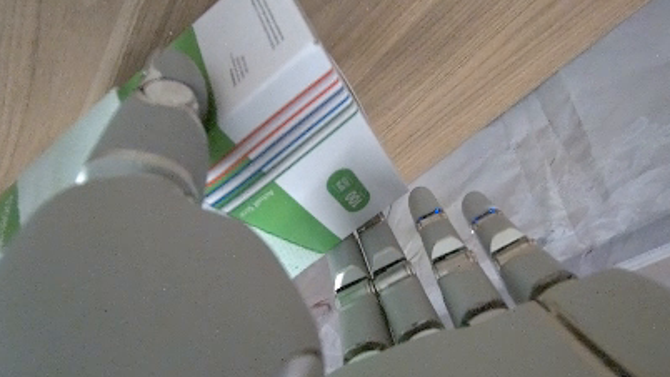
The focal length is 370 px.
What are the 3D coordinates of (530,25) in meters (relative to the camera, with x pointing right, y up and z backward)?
(0.181, 0.135, -0.342)

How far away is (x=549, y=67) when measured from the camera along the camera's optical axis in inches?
15.04

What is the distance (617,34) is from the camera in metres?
0.353

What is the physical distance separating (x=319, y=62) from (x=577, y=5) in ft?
1.107

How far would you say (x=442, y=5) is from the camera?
31.8 centimetres

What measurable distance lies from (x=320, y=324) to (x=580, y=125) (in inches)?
16.26

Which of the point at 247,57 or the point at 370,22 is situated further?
the point at 370,22

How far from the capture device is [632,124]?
311mm

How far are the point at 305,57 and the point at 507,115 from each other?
383mm

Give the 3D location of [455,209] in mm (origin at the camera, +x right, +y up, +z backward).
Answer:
(145, -24, -429)

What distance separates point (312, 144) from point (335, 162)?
0.42 inches

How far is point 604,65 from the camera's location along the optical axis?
1.154 ft

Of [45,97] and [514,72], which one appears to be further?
[514,72]

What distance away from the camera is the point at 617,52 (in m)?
0.346

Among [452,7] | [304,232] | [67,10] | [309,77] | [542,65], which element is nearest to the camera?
[309,77]

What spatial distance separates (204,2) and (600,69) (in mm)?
357

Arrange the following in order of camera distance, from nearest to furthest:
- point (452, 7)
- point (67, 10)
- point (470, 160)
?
point (67, 10) < point (452, 7) < point (470, 160)

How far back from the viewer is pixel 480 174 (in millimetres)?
422

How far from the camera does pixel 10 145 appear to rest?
0.369m

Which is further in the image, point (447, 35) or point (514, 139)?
point (514, 139)

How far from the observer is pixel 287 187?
127 mm

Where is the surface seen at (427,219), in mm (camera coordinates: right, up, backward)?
(40, -12, -154)

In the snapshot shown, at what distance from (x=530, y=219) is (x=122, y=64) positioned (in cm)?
37.9
